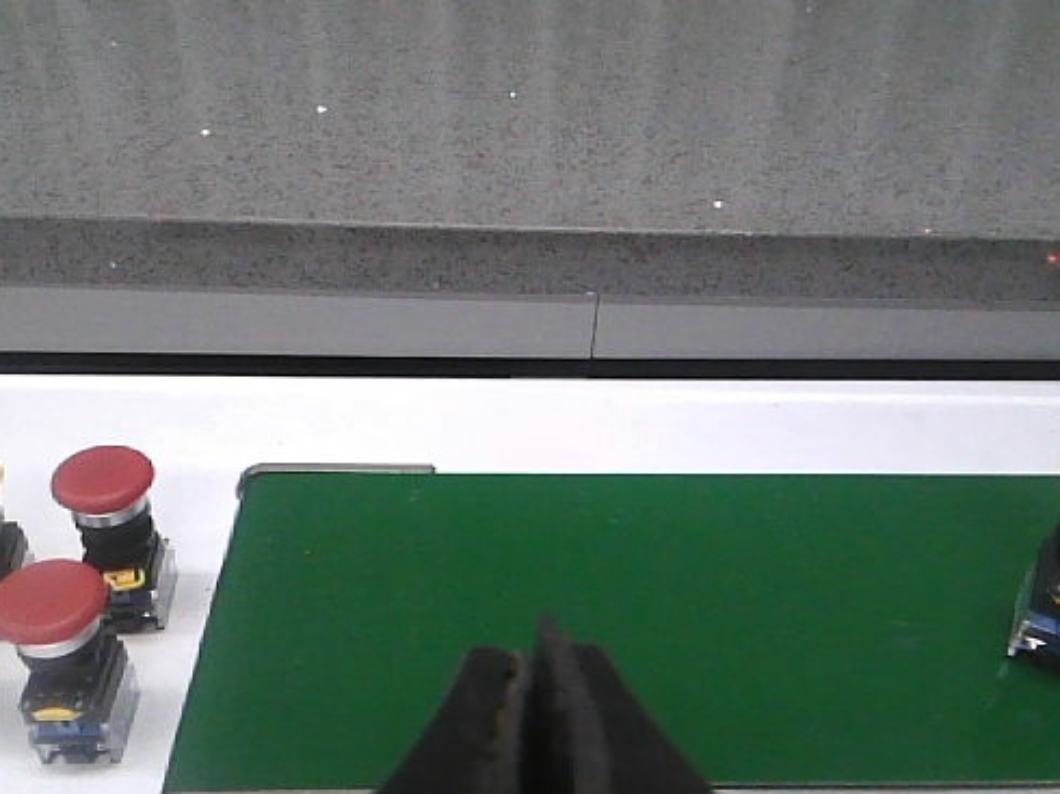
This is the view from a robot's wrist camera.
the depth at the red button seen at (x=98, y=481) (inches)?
16.3
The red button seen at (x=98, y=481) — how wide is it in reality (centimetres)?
3.7
